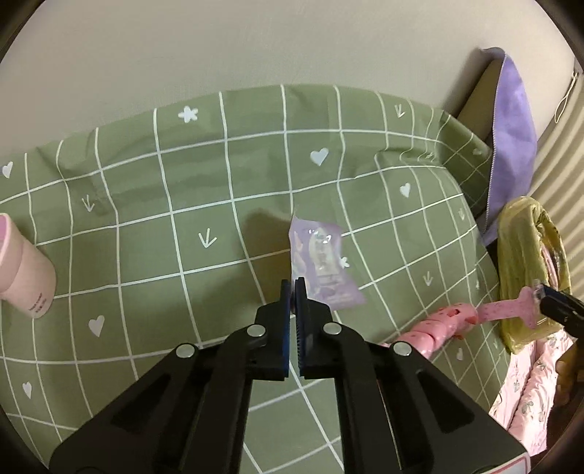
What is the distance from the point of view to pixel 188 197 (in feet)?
0.520

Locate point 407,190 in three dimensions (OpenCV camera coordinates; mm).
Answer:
(123, -46, 209)

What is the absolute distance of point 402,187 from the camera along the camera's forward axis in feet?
0.679

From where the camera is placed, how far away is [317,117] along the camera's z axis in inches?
6.46

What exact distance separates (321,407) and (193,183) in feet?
0.598

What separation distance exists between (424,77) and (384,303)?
0.265 metres

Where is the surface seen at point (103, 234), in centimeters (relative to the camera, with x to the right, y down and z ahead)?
(-14.4, 0.0, 12.9)

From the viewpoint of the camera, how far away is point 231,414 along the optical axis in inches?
1.64

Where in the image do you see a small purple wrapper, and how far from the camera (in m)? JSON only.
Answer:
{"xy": [321, 263], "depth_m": 0.162}

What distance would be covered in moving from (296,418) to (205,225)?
15.2cm

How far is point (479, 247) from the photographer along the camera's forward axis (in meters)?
0.238

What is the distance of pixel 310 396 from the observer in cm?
11.8

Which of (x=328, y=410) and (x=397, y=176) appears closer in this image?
(x=328, y=410)

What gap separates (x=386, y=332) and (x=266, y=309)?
0.122 metres

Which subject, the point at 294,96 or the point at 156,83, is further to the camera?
the point at 294,96

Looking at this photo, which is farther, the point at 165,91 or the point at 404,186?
the point at 404,186

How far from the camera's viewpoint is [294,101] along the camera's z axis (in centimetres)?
15.4

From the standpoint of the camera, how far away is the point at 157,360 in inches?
4.04
